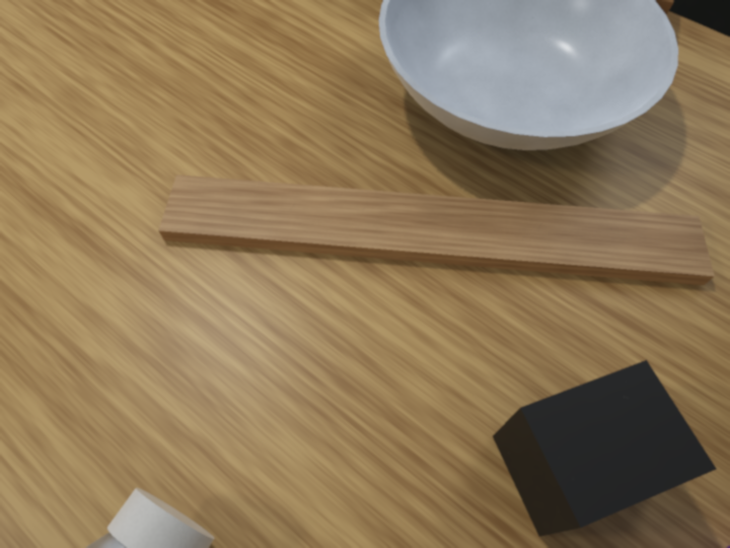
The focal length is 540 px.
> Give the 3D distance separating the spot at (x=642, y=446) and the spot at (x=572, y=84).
21 centimetres.
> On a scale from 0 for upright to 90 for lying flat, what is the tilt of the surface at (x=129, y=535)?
77°.
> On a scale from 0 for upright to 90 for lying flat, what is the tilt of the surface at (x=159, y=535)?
73°.
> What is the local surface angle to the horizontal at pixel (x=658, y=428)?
0°.
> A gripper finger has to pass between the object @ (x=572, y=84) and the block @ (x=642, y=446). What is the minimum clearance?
10 centimetres.
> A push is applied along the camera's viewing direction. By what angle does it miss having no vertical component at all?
61°.
